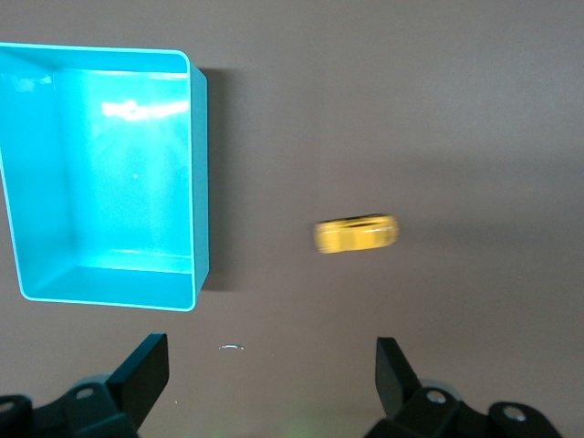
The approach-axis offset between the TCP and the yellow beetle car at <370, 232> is 0.353 m.
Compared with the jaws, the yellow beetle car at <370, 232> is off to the right.
